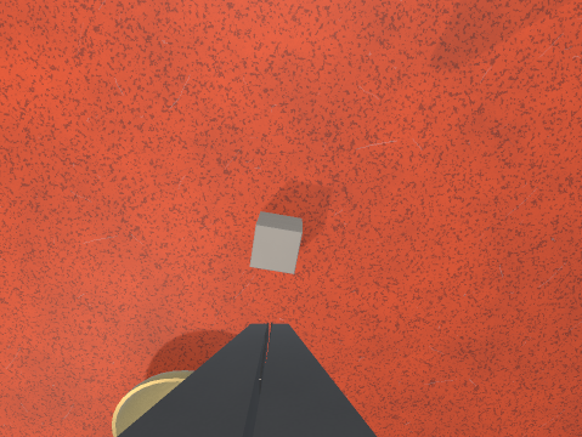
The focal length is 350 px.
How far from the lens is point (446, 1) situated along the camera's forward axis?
0.213 m

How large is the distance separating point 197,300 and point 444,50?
24.9 cm

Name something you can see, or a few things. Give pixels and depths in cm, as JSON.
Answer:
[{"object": "cube", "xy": [276, 243], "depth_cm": 23.1}]

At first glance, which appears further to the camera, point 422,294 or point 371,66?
point 422,294

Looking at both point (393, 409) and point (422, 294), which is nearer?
point (422, 294)

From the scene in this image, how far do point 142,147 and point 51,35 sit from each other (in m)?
0.084

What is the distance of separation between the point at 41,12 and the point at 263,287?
23.0cm

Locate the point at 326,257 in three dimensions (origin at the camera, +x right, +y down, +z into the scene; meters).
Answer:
(0.027, 0.030, 0.267)

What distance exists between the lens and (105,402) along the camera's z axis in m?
0.317

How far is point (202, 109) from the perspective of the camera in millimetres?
235

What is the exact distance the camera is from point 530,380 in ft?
0.981

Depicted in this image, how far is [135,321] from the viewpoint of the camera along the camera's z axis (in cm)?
28.9

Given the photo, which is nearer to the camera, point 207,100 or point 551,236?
point 207,100

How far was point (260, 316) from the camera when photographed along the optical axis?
0.285 m

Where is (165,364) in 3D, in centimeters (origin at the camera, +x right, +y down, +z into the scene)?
(-10.8, 12.6, 30.2)

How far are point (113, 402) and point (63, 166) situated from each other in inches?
8.40

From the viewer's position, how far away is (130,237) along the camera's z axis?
10.45 inches

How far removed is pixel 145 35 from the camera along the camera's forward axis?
0.730ft
